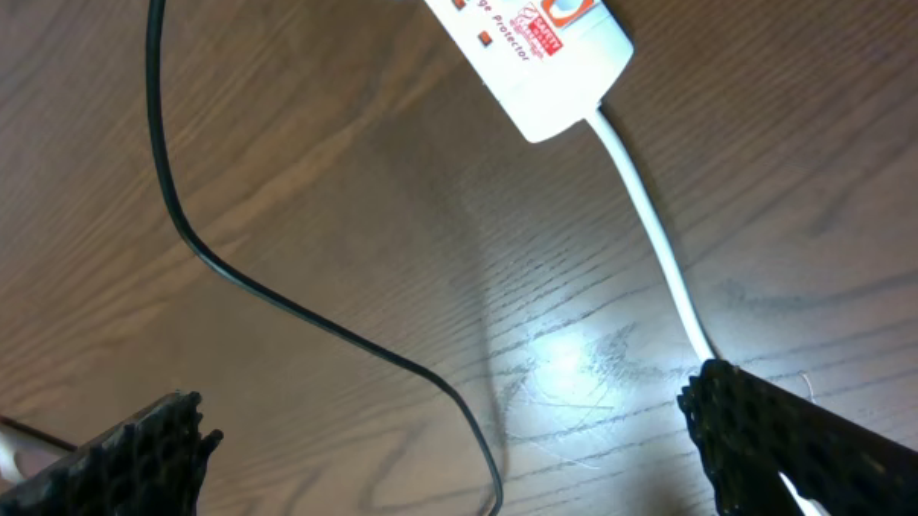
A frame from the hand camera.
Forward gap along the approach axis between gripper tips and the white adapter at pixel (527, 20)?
Still 18.6 cm.
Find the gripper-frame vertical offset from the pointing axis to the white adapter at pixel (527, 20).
The gripper should go 6.9 cm up.
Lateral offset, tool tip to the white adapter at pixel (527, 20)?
Close to 4.7 cm to the right.
